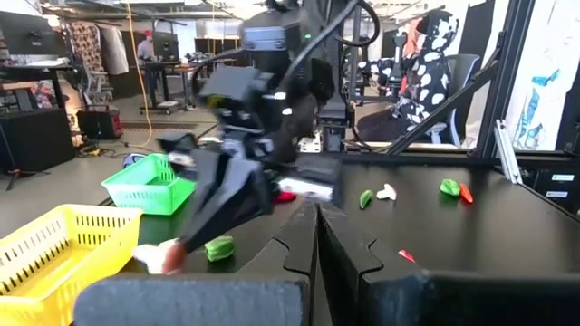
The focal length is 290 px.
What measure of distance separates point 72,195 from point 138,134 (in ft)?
5.55

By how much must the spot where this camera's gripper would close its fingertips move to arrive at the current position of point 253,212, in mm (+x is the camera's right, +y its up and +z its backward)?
(-44, -22, -145)

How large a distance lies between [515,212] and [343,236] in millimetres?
533

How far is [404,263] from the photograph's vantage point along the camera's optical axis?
0.207ft

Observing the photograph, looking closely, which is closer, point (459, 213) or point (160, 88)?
point (459, 213)

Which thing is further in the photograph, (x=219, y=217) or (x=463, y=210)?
(x=463, y=210)

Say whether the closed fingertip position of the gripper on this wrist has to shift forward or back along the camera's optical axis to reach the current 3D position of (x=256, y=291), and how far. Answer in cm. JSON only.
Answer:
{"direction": "back", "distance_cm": 7.5}

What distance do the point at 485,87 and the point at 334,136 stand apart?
1.179 ft

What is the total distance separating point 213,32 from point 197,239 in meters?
4.78

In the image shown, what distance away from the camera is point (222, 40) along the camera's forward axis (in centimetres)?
444.3

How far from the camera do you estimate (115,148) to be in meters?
3.48

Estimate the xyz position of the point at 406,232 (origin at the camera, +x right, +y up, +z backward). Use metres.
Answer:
(0.165, -0.096, -0.421)

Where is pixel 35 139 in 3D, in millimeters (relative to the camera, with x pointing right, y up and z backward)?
(-2550, 254, -2890)

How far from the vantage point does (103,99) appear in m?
4.27

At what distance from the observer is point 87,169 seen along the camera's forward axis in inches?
117.12

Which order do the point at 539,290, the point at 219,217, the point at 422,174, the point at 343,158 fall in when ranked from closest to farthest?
the point at 539,290 < the point at 219,217 < the point at 422,174 < the point at 343,158

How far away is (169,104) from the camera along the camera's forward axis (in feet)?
15.26

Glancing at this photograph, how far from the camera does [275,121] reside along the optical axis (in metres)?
0.25

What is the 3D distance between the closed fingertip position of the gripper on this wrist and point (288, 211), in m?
0.37

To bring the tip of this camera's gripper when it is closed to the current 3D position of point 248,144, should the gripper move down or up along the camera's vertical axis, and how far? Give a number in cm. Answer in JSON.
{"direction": "up", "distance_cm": 3.7}

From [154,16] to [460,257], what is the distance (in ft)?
16.35

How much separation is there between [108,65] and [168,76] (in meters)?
0.83

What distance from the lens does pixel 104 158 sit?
3.32 m

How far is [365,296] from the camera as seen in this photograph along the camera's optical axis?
57 millimetres

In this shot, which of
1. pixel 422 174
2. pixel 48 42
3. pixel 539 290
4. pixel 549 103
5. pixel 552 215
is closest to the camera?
pixel 539 290

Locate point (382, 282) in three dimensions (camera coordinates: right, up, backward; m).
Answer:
(0.017, -0.021, -0.053)
